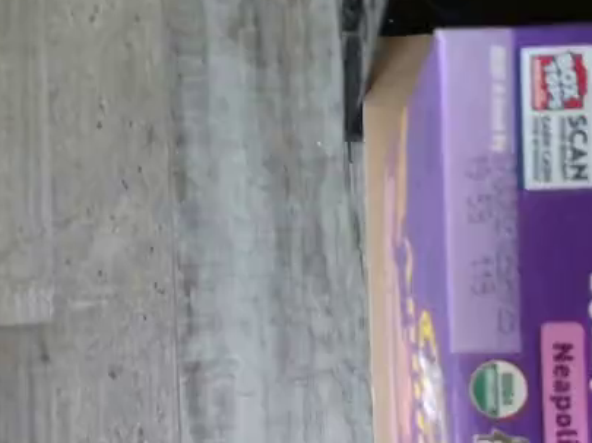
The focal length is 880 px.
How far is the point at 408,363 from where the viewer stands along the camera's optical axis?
22.3 cm

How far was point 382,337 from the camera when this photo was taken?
34.4cm

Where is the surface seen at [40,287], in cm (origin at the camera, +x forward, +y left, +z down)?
(42.5, 12.1, 3.1)

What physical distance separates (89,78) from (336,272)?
0.15m

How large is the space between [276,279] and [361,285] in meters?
0.04

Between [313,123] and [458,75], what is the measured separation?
27.8 centimetres

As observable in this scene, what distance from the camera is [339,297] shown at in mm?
425

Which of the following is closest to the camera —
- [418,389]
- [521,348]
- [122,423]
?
[521,348]

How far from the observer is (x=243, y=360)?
42.3 cm

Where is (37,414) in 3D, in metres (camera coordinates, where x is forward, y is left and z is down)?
(0.420, 0.122, 0.091)

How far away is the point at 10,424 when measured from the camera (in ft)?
1.38

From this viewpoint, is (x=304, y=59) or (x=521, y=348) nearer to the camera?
(x=521, y=348)

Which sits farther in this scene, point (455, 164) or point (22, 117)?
point (22, 117)

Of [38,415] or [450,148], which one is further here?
[38,415]

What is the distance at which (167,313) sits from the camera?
16.69 inches

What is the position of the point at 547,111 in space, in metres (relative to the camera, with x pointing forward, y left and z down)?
(0.152, -0.044, -0.019)

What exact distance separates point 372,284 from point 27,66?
0.669 feet

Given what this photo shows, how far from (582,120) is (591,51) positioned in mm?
12

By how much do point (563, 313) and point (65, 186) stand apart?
32.1 centimetres

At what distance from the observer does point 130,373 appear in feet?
1.38

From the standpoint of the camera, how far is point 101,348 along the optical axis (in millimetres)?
423

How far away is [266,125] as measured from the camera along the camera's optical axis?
1.412ft

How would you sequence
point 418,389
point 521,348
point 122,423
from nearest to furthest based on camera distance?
1. point 521,348
2. point 418,389
3. point 122,423
